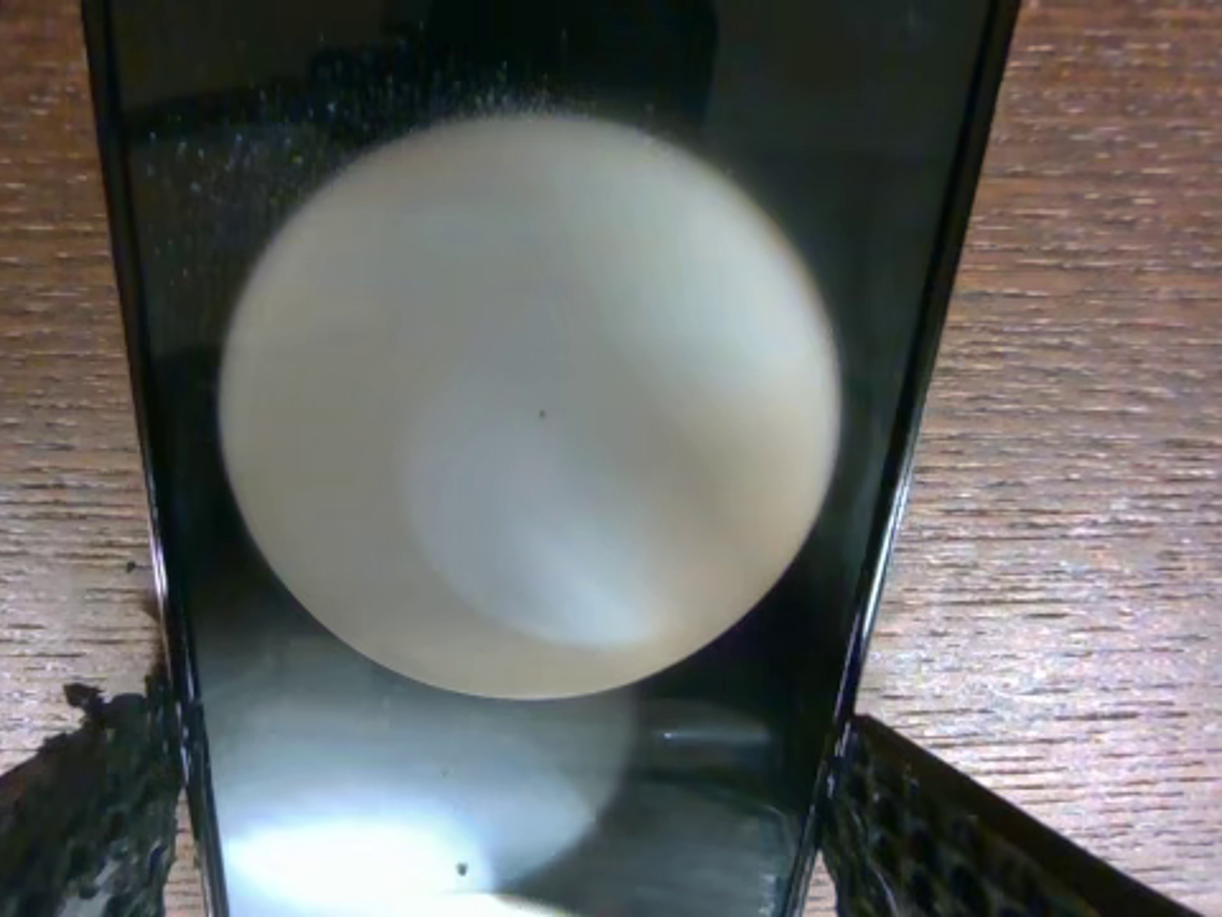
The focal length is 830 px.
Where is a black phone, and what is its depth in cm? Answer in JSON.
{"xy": [393, 790], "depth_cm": 9.8}
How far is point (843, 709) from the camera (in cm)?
9.6
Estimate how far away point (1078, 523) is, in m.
0.089
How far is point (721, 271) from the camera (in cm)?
7.5
